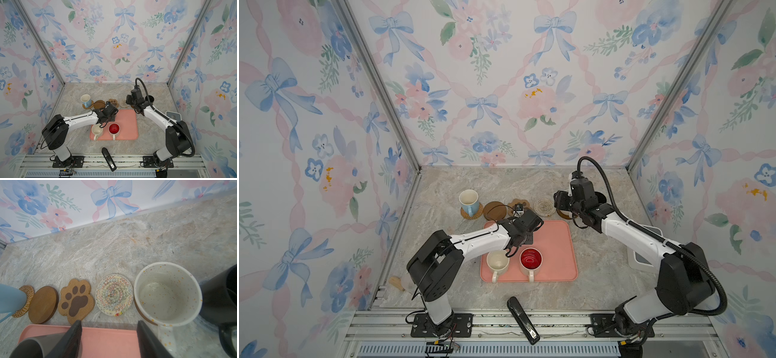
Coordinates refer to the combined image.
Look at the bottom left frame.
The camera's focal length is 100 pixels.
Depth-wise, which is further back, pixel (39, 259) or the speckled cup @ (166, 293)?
pixel (39, 259)
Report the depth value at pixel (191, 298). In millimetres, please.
around 161 millimetres
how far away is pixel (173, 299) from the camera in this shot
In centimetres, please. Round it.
around 23 centimetres
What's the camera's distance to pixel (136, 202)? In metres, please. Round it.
around 0.37 metres
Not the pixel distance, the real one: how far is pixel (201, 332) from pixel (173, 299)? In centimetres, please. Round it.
around 7 centimetres
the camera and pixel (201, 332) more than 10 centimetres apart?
yes
